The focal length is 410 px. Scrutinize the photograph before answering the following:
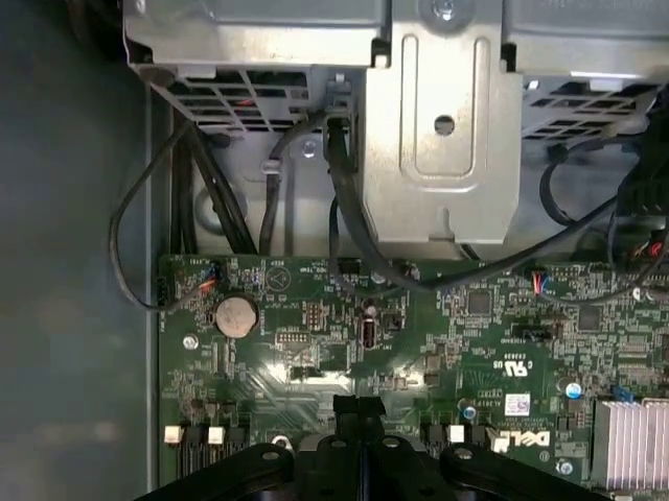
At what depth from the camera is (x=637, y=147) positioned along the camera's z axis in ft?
0.657

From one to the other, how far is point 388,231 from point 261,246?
108mm

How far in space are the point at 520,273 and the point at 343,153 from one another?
126 millimetres

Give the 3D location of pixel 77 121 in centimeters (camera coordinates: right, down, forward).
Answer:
(-8.8, -4.6, 14.1)

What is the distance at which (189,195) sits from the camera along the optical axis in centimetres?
22.3

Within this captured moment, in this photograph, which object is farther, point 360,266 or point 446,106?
point 360,266

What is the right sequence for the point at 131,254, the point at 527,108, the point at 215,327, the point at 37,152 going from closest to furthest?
the point at 37,152, the point at 527,108, the point at 131,254, the point at 215,327

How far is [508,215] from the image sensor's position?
0.420ft

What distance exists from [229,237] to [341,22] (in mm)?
126

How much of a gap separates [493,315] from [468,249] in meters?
0.037

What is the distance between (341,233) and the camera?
223 mm

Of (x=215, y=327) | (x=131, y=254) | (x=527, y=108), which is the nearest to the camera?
(x=527, y=108)

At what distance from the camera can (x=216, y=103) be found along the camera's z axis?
16.7 centimetres

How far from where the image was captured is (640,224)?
0.697ft

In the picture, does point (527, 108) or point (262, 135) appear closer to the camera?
point (527, 108)

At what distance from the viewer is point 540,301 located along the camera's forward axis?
0.214 m

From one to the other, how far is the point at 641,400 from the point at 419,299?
0.128 metres

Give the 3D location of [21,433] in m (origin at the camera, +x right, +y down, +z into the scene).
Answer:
(-0.089, 0.051, 0.117)

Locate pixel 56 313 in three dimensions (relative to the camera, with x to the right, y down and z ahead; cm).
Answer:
(-8.9, 1.9, 13.1)

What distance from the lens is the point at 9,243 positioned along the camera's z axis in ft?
0.358

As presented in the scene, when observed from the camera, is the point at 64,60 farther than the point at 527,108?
No

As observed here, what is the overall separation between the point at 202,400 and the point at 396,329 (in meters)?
0.107

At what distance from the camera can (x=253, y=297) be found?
21.1 centimetres
